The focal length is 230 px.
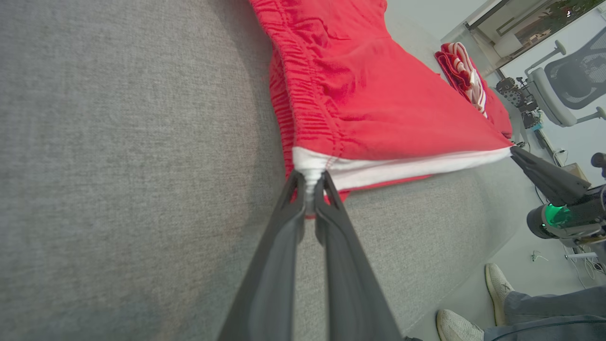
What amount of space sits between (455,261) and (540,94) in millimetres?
2146

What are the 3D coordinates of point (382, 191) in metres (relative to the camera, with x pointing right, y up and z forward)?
(0.061, -0.022, 0.176)

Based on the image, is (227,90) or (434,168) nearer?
(227,90)

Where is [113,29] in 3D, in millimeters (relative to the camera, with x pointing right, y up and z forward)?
(-93, 66, 108)

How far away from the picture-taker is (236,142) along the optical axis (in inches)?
4.85

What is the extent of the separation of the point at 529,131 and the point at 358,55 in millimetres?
3373

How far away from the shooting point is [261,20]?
0.458 ft

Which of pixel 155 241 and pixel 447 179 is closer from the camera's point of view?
pixel 155 241

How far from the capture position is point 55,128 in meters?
0.084

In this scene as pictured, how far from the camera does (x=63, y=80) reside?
0.090 metres

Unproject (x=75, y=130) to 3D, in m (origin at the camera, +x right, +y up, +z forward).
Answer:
(-0.091, 0.013, 0.087)

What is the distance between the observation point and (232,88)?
0.436 feet

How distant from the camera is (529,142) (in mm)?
2267

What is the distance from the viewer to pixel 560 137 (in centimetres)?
247.8

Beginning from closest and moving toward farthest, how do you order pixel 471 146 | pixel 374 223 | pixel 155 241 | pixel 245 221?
pixel 155 241 → pixel 245 221 → pixel 374 223 → pixel 471 146

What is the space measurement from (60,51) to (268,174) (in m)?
0.107

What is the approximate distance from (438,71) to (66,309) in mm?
470

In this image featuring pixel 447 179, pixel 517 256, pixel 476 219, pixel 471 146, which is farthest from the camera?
pixel 517 256

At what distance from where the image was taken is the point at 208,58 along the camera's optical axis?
0.432 ft

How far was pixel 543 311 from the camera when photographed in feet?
1.953

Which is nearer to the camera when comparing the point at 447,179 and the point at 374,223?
the point at 374,223

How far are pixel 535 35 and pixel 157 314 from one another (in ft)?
15.149

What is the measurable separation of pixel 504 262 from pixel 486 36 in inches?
142.43
